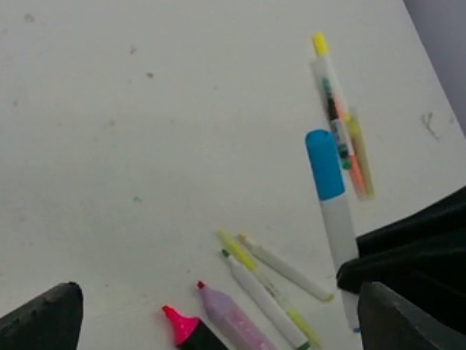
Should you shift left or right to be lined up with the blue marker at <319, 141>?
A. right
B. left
A. right
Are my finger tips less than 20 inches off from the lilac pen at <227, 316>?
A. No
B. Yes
B. Yes
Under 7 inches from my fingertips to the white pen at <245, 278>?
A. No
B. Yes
A. No
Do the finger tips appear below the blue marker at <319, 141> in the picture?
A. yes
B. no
A. yes
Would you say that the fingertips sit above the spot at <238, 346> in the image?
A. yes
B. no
A. yes
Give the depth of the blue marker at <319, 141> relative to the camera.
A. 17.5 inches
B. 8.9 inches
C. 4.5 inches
B. 8.9 inches
